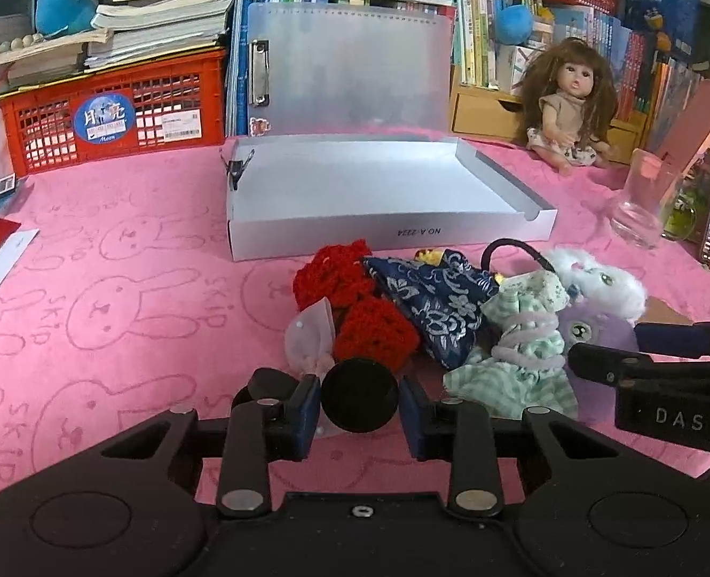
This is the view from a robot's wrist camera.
Figure out whether the surface at (185, 46) or the surface at (435, 372) is nearer the camera.
surface at (435, 372)
Give me the range from the camera to the surface at (661, 410). (Unit: millimetres)
110
the depth at the surface at (191, 84) in millimetres?
476
What's the depth of the surface at (268, 74) in this frame in millimetres?
494
What is the distance between the surface at (185, 46) and the surface at (344, 303), measured point to point in millimetres?
449
